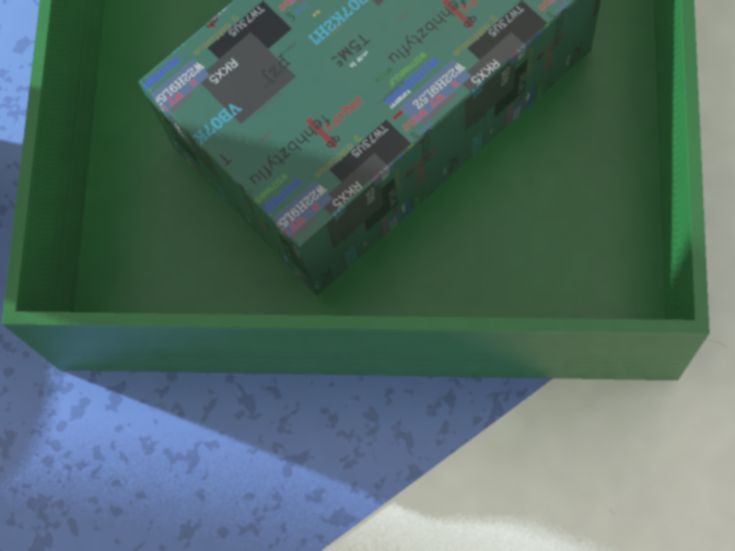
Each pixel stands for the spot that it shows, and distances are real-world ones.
[request] how far apart pixel (x=532, y=431) and pixel (x=515, y=321)
[reply] 8.0 centimeters
[request] Which is more close to camera, pixel (x=515, y=321) or pixel (x=336, y=295)?
[reply] pixel (x=515, y=321)
[request] Taking 70 centimeters as the threshold, is pixel (x=532, y=431) beyond it from the camera?
[reply] no
[request] Along the viewing direction, how far away is pixel (x=715, y=170)?
[reply] 57.7 centimeters
[request] What's the depth of pixel (x=398, y=524) in this frame?
[reply] 54.2 centimeters
[request] Please tell me the depth of pixel (x=692, y=278) as seen from the camera.
[reply] 48.7 centimeters
[request] Tell me the distance between the camera and pixel (x=616, y=36).
[reply] 59.5 centimeters
